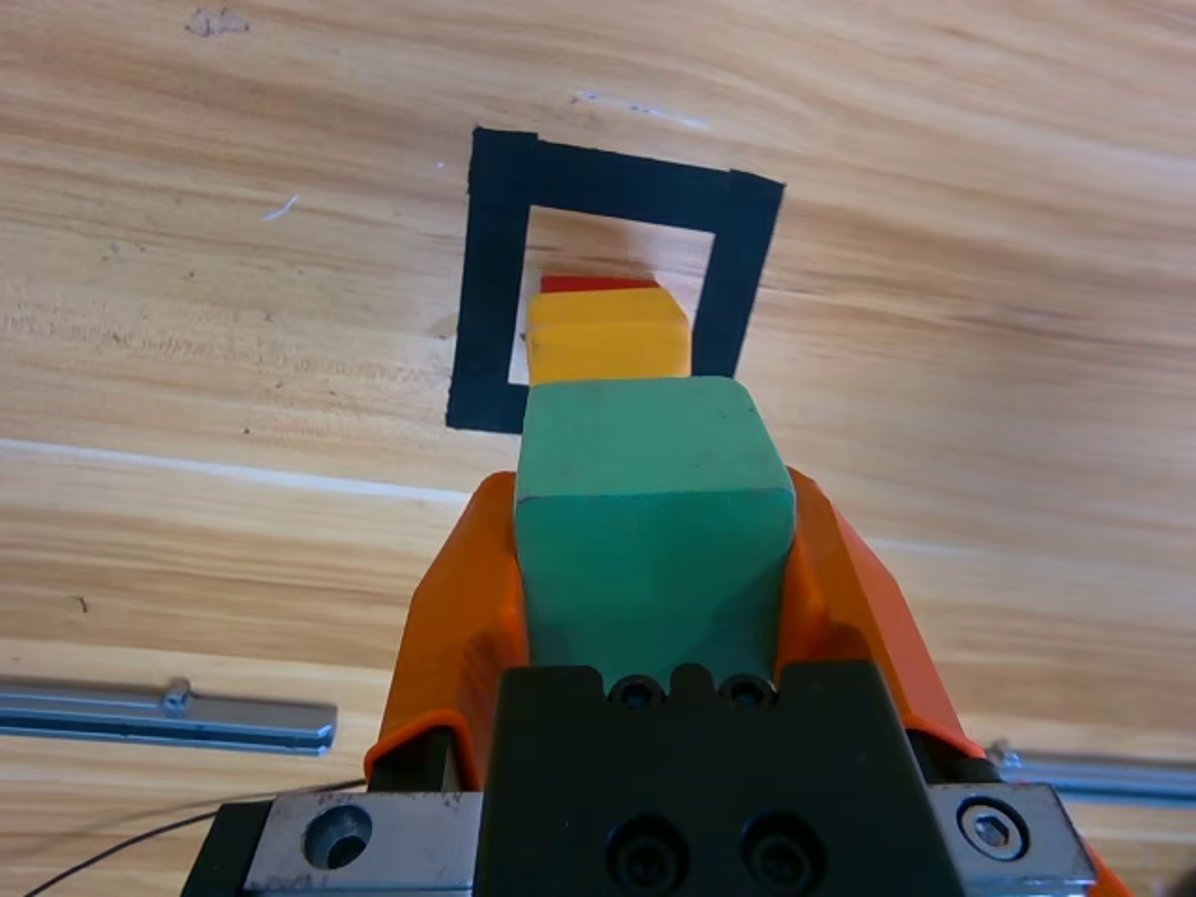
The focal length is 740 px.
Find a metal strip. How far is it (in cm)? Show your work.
Position in the image: (159, 711)
Edges: (166, 744), (170, 682)
Span in the image = sqrt((170 - 166)^2 + (744 - 682)^2) = 62 px
Real span: about 2.5 cm
Depth = focal length * real span / span in the image = 740 * 2.5 / 62 = 29.8 cm
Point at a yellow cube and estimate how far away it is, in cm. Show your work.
Position in the image: (608, 337)
Edges: (528, 340), (689, 330)
Span in the image = sqrt((689 - 528)^2 + (340 - 330)^2) = 161 px
Real span: about 3.9 cm
Depth = focal length * real span / span in the image = 740 * 3.9 / 161 = 17.9 cm
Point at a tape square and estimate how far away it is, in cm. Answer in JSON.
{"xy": [490, 281], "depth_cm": 25.0}
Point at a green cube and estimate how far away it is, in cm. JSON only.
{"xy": [653, 514], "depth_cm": 10.7}
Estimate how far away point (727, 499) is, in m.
0.106
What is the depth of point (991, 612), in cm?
33.0
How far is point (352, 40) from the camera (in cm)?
21.6
